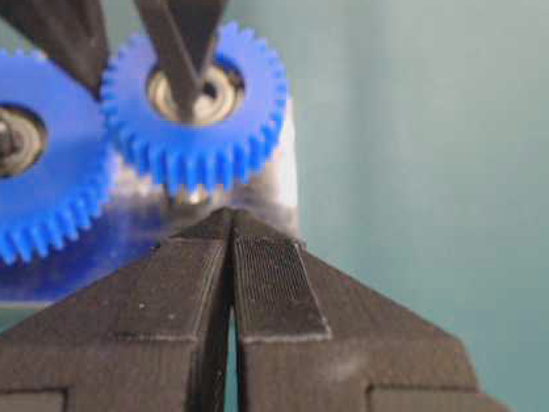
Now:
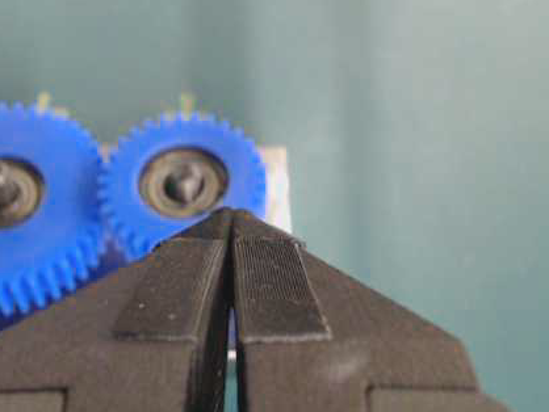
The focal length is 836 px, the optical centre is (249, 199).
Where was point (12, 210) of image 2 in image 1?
[14, 158]
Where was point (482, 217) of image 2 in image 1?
[489, 169]
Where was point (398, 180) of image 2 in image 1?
[405, 131]
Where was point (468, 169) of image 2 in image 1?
[476, 120]
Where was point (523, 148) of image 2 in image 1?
[532, 100]
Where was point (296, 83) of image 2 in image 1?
[302, 30]
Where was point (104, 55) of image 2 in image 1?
[106, 0]
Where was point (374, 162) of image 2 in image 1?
[381, 112]
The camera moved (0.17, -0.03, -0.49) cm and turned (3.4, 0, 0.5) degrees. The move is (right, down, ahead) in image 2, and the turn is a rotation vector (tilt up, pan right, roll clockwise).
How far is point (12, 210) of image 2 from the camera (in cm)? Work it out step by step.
In image 1: (14, 158)
Lens distortion: small
With the camera's turn undone = (14, 158) rotated by (-3.4, 0, -0.5) degrees = (14, 210)
Shift in x = 14 − 12 = 2 px, too small to triangulate
Estimated depth ≈ 32.0 cm
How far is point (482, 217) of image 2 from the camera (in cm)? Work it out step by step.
In image 1: (489, 169)
Lens distortion: small
With the camera's turn undone = (489, 169) rotated by (-3.4, 0, -0.5) degrees = (489, 217)
Shift in x = 489 − 482 = 7 px, too small to triangulate
Estimated depth ≈ 40.0 cm
